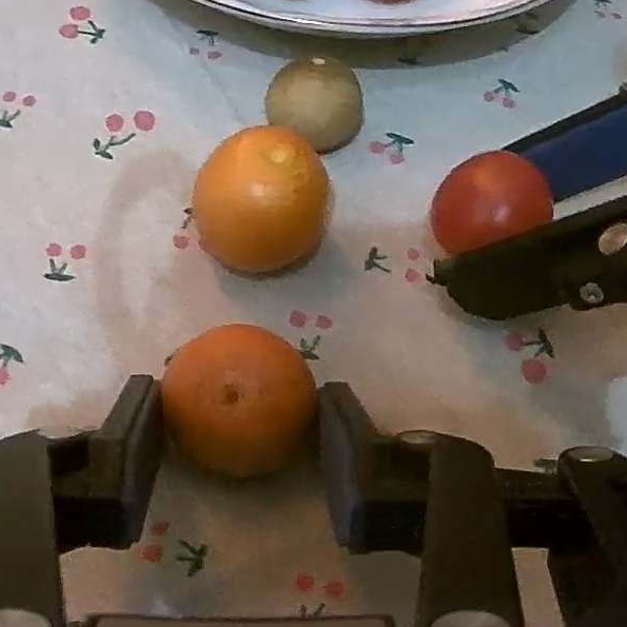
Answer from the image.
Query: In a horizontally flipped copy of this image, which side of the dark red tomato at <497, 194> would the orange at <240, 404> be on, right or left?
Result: right
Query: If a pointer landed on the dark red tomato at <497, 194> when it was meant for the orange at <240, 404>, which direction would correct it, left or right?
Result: left
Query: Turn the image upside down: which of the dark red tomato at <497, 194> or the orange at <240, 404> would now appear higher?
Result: the orange
